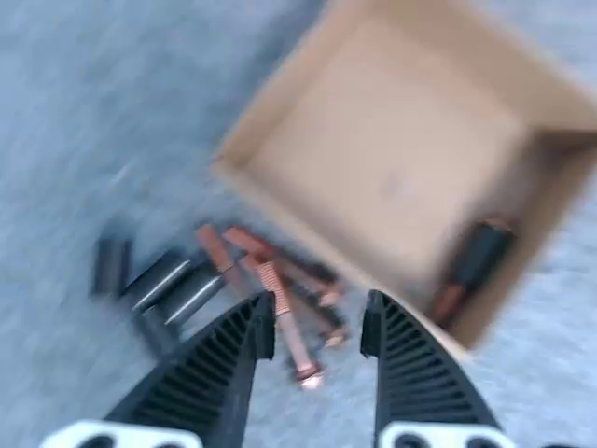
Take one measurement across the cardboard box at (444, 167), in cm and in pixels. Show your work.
Real size ≈ 15.8 cm
Opposite edges: (289, 57), (545, 239)
Size in pixels = sqrt((545 - 289)^2 + (239 - 57)^2) = 314 px
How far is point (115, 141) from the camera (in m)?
0.249
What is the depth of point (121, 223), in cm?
24.4
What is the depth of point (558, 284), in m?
0.251
